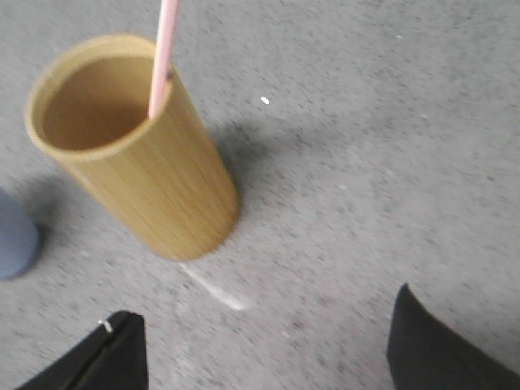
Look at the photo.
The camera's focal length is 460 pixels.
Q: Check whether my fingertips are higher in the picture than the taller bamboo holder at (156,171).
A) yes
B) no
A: B
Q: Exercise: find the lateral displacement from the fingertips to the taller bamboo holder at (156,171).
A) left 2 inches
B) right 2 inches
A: A
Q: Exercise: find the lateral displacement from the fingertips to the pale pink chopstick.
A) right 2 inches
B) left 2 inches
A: B
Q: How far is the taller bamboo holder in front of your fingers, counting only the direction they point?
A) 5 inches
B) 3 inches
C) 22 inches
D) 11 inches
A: A
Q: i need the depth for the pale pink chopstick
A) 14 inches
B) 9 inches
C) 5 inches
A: B
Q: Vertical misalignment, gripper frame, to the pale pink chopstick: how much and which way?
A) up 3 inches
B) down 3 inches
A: A
